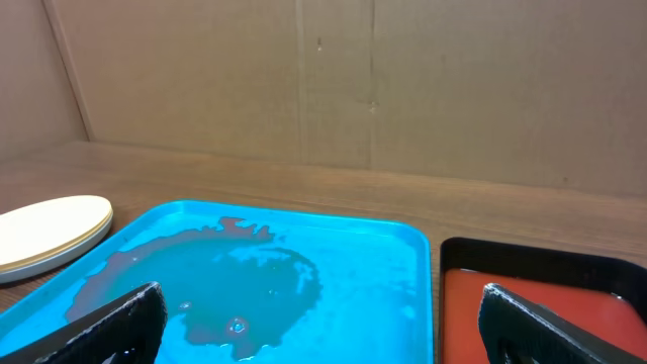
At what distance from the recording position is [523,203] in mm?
505

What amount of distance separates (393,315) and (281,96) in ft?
1.590

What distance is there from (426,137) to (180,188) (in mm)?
463

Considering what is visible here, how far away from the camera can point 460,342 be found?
0.283 meters

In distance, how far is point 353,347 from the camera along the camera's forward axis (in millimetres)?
287

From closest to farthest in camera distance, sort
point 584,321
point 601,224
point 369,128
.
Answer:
1. point 584,321
2. point 601,224
3. point 369,128

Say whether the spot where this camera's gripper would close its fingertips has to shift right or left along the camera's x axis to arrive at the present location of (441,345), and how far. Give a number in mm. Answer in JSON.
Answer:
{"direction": "right", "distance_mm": 102}

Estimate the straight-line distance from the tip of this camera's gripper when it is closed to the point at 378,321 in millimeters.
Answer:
244

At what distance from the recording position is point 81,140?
37.55 inches

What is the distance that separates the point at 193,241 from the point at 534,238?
452 mm

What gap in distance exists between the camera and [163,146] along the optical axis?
33.09 inches

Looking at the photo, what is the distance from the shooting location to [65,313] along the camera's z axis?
1.110 feet

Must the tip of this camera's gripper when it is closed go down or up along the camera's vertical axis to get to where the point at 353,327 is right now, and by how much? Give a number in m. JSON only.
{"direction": "down", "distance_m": 0.102}

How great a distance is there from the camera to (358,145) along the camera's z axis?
64.3cm

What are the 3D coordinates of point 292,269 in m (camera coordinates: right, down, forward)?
(-0.033, 0.104, 0.384)

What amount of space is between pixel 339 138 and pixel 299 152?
9.6cm

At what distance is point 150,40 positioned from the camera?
2.406 ft

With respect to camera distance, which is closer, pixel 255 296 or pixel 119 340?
pixel 119 340

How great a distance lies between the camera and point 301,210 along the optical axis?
517mm

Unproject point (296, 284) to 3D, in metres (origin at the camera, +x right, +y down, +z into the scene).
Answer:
(-0.026, 0.115, 0.361)

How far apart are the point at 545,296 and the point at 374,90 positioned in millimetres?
408

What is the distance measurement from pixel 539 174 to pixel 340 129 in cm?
35.5

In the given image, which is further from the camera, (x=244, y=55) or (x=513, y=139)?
(x=244, y=55)

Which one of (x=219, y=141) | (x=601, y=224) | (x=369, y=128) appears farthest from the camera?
(x=219, y=141)

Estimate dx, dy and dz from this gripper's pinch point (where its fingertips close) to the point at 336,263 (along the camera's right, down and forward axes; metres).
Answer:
(0.019, 0.064, 0.296)

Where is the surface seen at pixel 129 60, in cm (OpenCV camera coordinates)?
(-45.4, -28.7, 77.5)

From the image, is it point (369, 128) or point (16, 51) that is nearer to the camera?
point (369, 128)
